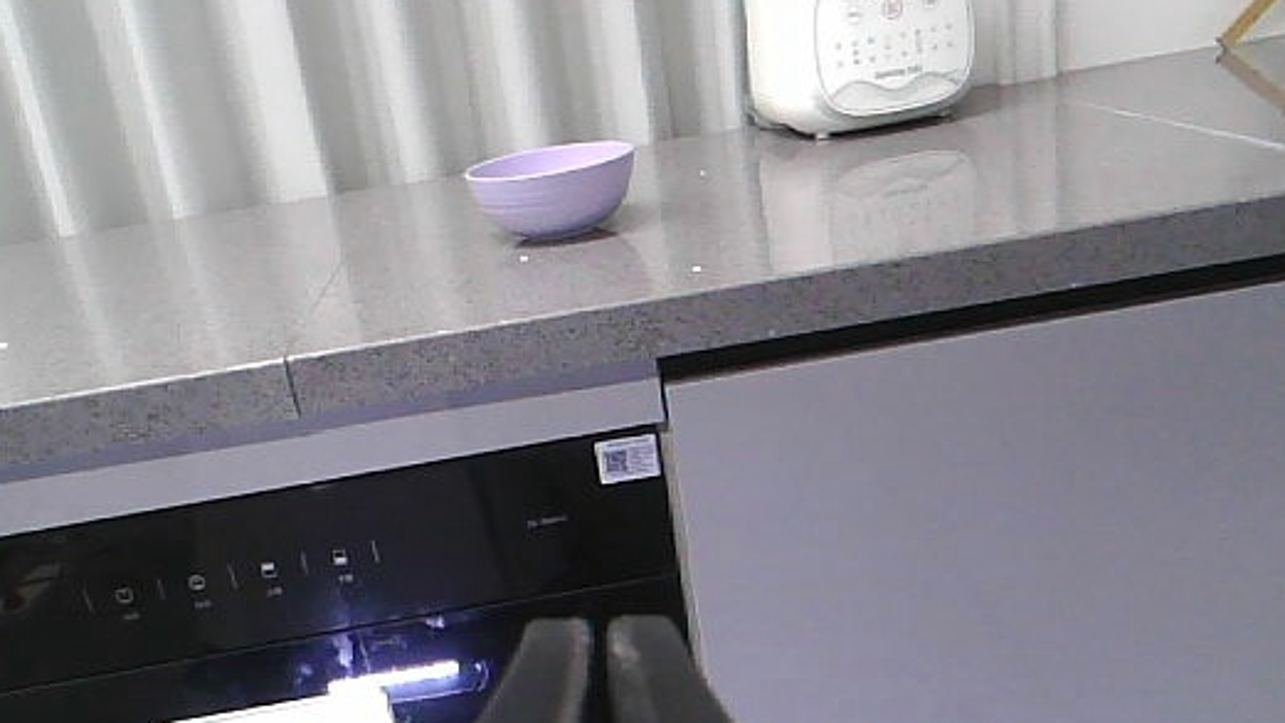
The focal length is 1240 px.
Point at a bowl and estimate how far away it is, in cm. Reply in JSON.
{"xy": [548, 193], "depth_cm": 91.5}
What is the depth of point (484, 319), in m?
0.778
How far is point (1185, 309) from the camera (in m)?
0.801
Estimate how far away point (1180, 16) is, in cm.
137.0
